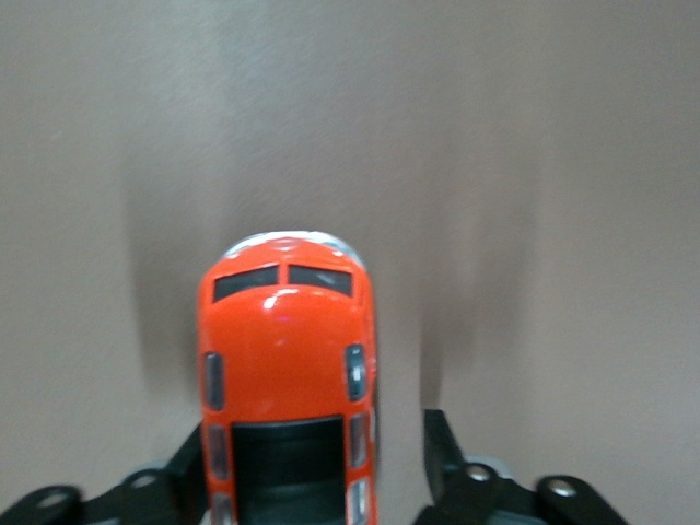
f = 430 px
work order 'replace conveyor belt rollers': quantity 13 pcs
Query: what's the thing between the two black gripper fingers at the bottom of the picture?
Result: an orange toy vehicle
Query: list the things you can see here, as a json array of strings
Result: ["orange toy vehicle", "black gripper fingers", "grey surface"]
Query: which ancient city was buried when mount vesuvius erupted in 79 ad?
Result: pompeii
Query: Distance from the bus at (x=286, y=350) to pixel (x=70, y=61)? A rough figure will do.
Result: 11 centimeters
Query: Next: pixel (x=377, y=236) or the bus at (x=286, y=350), which is closer to the camera?
Result: the bus at (x=286, y=350)
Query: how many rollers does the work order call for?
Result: 13 pcs
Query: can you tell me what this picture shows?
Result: a shiny orange toy vehicle with dark windows and a black open section sits on a plain greyish surface, with black gripper fingers on either side at the bottom.
Query: how far away is pixel (x=574, y=442) from the camera in this shot
A rough figure will do.
Result: 16 centimeters
